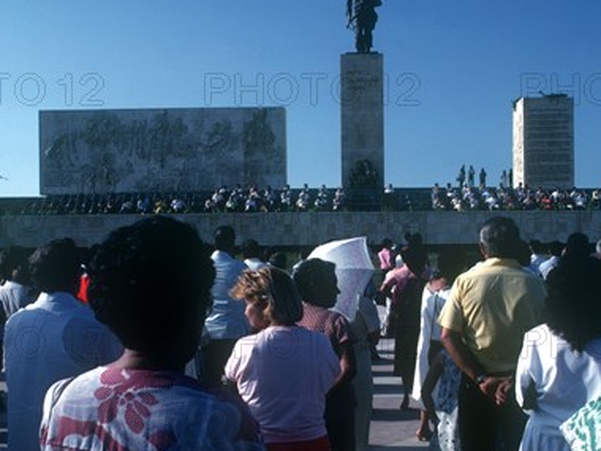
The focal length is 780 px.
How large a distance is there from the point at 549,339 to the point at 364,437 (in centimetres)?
188

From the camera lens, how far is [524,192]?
2801 centimetres

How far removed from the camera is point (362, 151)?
2627 centimetres

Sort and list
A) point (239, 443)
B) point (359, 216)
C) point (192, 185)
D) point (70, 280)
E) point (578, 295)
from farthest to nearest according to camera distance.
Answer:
1. point (192, 185)
2. point (359, 216)
3. point (70, 280)
4. point (578, 295)
5. point (239, 443)

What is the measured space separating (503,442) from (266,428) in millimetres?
1532

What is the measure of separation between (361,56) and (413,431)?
2080cm

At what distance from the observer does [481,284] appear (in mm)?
3559

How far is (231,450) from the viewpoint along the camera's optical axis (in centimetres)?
154

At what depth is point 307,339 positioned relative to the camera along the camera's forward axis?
3043 mm

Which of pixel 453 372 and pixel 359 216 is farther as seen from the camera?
pixel 359 216

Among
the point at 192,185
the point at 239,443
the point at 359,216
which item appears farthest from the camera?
the point at 192,185

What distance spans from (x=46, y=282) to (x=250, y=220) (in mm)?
23757

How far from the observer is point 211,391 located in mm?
1570

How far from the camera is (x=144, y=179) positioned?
110 feet

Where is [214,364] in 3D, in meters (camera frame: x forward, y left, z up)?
(6.07, 0.67, -1.08)

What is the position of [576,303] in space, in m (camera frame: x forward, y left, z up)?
(2.82, -1.02, -0.29)

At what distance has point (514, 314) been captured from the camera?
351 centimetres

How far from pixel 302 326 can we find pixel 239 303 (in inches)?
106

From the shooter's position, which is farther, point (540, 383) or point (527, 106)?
point (527, 106)

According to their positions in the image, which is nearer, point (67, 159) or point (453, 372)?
point (453, 372)

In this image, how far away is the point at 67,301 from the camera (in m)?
3.35

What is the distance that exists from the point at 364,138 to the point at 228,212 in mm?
5434

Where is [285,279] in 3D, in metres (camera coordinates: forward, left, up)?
(3.15, 0.06, -0.22)
